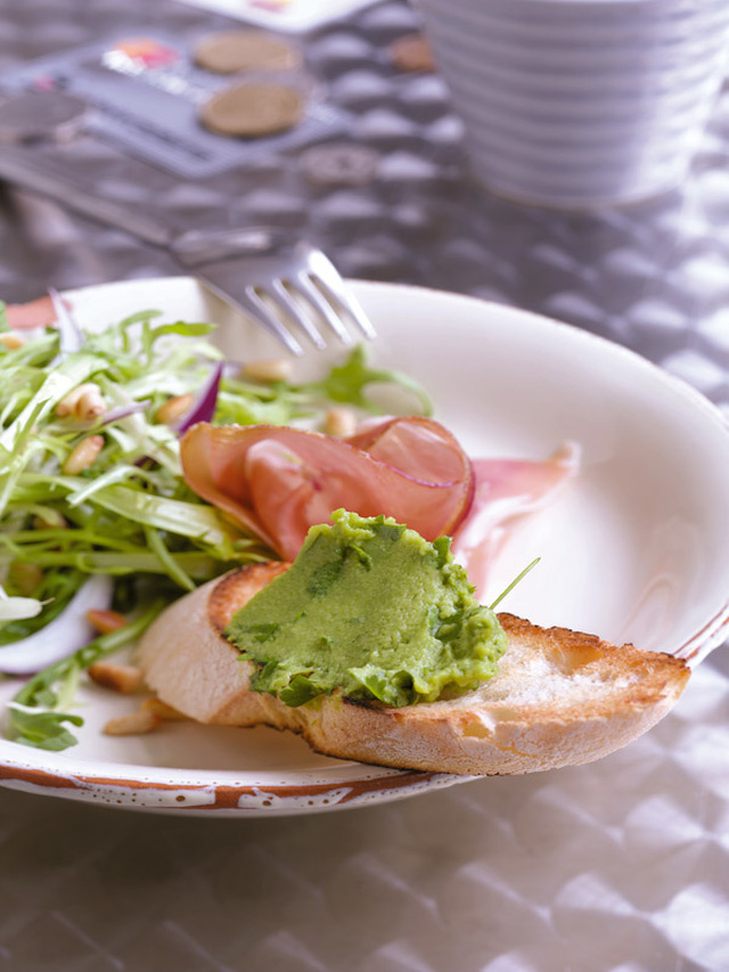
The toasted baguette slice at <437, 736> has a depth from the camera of 35.3 centimetres.
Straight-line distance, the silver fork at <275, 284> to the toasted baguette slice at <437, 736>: 21.2 centimetres.
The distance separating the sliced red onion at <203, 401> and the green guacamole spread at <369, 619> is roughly 12.2 centimetres.
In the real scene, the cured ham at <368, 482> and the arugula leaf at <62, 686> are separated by 9.4 centimetres, point to point.
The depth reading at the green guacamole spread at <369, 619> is 36.6 centimetres.
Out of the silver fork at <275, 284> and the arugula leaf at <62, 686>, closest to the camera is the arugula leaf.
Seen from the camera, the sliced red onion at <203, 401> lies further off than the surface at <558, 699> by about 10.4 centimetres.
